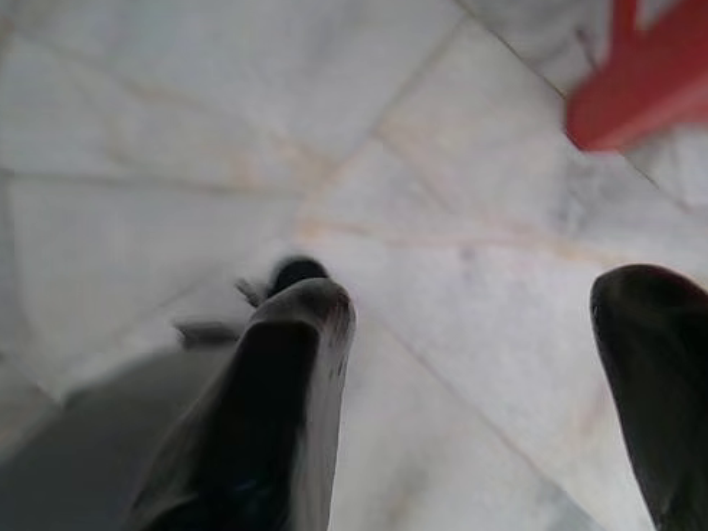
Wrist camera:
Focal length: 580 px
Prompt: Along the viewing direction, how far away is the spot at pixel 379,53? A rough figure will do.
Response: Approximately 25 in

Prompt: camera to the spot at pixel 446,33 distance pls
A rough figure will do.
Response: Approximately 25 in

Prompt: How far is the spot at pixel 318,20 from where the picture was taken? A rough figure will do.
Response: Approximately 25 in

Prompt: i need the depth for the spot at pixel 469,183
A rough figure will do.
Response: Approximately 25 in

